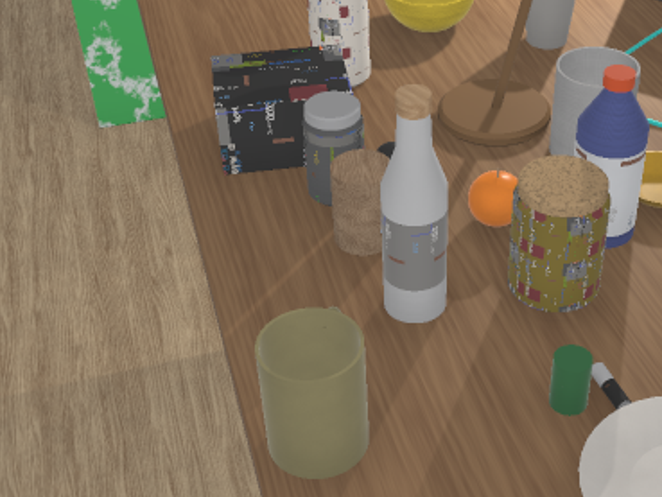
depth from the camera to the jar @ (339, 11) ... 129 cm
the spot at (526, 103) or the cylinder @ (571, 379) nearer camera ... The cylinder @ (571, 379)
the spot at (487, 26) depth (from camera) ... 148 cm
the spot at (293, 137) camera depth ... 120 cm
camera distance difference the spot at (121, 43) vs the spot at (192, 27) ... 135 cm
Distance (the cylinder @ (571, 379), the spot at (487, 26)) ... 73 cm
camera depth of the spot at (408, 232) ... 94 cm
